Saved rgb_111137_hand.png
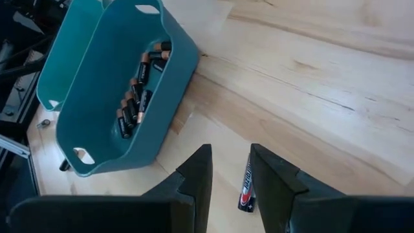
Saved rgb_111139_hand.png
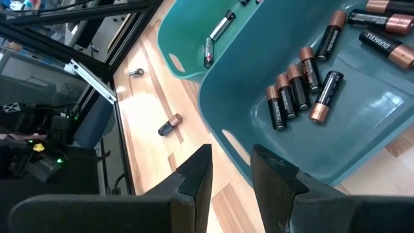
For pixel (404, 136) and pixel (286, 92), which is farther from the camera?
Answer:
The more distant is pixel (286, 92).
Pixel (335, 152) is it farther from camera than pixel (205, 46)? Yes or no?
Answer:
no
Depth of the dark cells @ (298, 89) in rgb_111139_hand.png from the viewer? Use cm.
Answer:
I'd say 21.0 cm.
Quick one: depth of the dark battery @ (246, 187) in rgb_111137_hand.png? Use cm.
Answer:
That's 17.8 cm.
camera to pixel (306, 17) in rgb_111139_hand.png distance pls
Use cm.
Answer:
Depth: 20.9 cm.
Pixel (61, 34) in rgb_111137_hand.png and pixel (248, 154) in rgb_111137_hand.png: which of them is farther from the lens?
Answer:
That's pixel (61, 34) in rgb_111137_hand.png.
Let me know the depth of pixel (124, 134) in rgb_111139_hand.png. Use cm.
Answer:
Its depth is about 46.1 cm.
